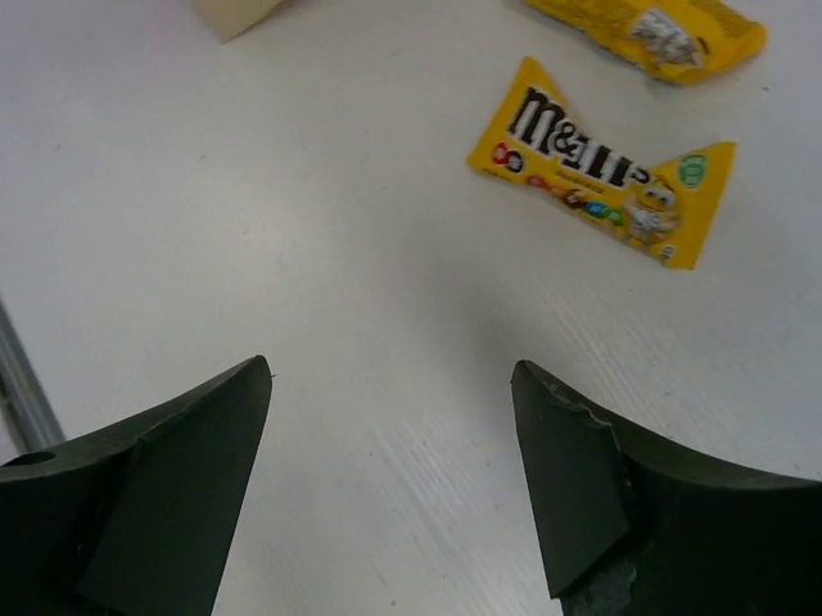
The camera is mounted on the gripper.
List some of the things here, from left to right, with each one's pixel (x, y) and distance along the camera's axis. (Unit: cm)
yellow candy packet: [665, 211], 24.3 cm
yellow candy packet: [677, 41], 24.8 cm

